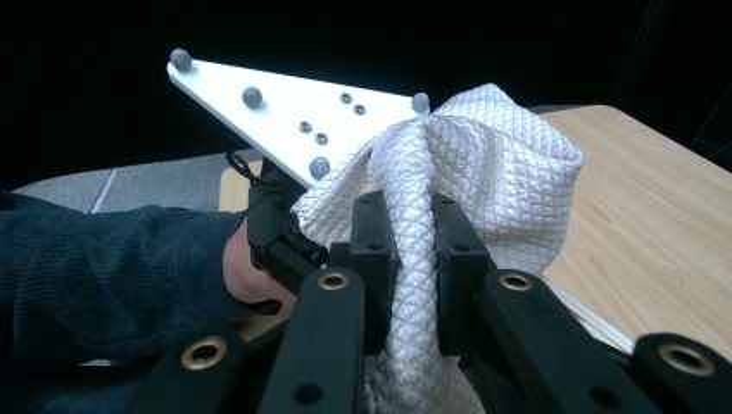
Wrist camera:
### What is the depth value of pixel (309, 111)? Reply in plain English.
Close to 0.123 m.

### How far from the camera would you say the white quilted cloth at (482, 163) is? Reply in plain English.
The white quilted cloth at (482, 163) sits about 0.129 m away.

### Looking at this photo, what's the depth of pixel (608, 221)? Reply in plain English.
It's 0.393 m away.

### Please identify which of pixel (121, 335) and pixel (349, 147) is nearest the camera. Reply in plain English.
That's pixel (349, 147).

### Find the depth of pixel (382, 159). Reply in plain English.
About 0.109 m.

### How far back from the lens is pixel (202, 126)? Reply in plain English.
I'd say 1.141 m.

